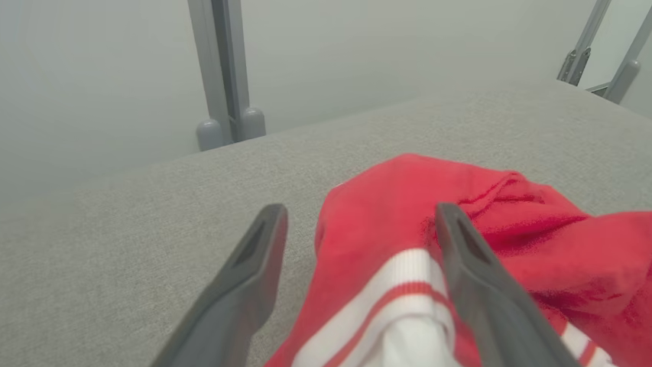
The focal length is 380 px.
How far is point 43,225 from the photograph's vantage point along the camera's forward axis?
27.1 centimetres

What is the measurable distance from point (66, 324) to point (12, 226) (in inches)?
4.30

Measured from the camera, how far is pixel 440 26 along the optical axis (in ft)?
2.288

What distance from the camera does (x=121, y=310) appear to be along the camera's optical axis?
21.5 centimetres

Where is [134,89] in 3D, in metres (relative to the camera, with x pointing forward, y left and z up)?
(0.511, 0.251, 0.123)

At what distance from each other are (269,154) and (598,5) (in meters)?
1.013

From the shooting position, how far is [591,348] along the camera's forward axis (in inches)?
4.92

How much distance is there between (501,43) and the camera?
0.811 meters

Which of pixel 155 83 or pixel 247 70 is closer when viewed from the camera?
pixel 155 83

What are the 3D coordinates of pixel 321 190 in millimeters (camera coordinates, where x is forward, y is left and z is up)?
(295, 4, -6)

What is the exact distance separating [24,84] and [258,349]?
44.4cm

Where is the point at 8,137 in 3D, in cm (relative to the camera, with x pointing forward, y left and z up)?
(47.2, 37.9, 5.6)

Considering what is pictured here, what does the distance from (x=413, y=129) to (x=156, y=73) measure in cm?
35.1

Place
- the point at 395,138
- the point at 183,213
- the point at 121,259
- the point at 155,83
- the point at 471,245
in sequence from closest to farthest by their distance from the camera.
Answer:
the point at 471,245
the point at 121,259
the point at 183,213
the point at 395,138
the point at 155,83

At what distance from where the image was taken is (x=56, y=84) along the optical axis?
1.516 feet

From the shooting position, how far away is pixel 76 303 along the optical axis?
0.717 ft

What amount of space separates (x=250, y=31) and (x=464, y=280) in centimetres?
54.1

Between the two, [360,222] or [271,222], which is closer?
[271,222]

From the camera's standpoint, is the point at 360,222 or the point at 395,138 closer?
the point at 360,222

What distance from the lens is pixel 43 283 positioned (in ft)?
0.755

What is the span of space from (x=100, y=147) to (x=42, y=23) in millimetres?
174

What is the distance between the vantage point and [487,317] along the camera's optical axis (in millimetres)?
71

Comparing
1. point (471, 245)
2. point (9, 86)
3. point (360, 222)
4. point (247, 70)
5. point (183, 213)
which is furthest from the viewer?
point (247, 70)
